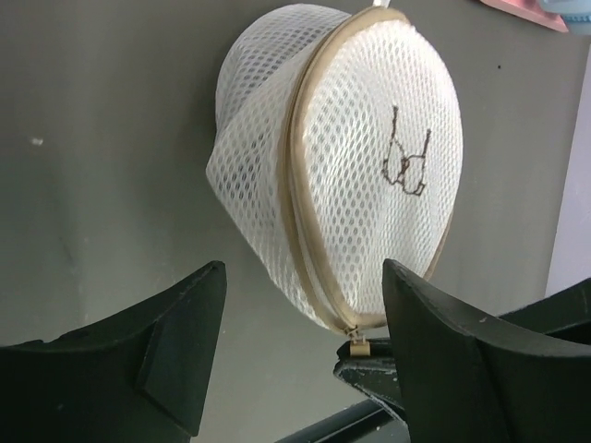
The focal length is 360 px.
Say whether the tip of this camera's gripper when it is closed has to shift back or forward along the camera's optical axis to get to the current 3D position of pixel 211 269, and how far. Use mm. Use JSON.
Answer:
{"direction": "back", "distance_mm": 20}

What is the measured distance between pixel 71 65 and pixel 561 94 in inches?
26.94

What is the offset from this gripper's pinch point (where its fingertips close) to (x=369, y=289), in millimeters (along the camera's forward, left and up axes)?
(29, -33, -14)

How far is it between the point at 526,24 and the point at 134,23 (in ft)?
1.620

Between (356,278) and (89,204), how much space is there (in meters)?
0.143

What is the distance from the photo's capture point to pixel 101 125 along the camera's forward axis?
0.610 feet

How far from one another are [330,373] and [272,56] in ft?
0.889

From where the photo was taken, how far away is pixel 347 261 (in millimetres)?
166

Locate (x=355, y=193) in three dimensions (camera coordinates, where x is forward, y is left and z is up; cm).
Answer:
(16.7, -2.5, 1.3)

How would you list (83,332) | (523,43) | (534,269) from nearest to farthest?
1. (83,332)
2. (523,43)
3. (534,269)

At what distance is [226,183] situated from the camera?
0.515ft

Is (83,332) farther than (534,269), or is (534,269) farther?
(534,269)

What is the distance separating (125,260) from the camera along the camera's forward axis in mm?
204

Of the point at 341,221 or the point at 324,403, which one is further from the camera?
the point at 324,403

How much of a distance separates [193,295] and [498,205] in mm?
497

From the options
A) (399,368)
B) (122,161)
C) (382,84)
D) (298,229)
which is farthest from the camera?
(122,161)

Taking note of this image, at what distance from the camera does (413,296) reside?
0.341 ft

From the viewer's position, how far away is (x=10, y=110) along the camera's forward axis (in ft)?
0.533

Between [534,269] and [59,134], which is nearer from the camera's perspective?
[59,134]

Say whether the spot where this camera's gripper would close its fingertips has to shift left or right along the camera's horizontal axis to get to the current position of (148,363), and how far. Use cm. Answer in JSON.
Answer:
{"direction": "left", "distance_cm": 3.3}

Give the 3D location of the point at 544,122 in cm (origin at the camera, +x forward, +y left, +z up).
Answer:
(55.0, -37.6, 15.4)

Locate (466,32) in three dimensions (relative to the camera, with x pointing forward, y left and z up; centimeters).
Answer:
(38.0, -17.8, 20.2)

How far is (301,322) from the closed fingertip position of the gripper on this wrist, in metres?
0.162

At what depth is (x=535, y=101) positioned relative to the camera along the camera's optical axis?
517 mm

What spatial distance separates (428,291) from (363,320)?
0.070 m

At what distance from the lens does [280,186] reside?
0.143 meters

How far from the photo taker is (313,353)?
1.025ft
